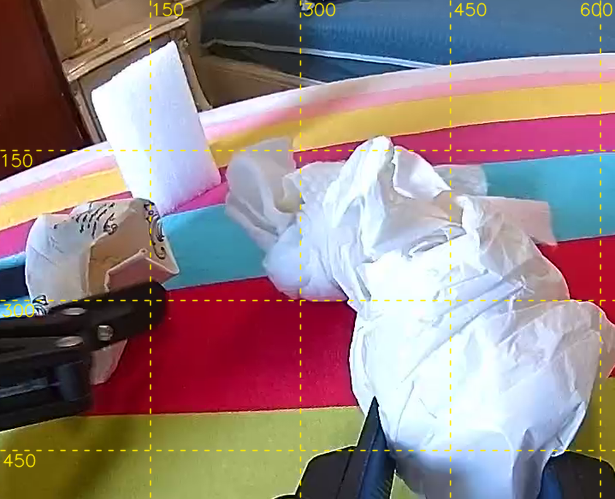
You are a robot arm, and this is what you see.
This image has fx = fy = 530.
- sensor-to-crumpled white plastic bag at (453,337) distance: 9.4cm
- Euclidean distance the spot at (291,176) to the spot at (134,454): 11.4cm
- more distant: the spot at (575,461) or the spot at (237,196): the spot at (237,196)
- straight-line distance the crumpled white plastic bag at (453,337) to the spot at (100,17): 203.8cm
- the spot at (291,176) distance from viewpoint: 18.2cm
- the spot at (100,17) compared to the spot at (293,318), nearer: the spot at (293,318)
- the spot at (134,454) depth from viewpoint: 17.5cm
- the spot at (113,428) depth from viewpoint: 18.8cm
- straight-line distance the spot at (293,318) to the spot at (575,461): 13.4cm
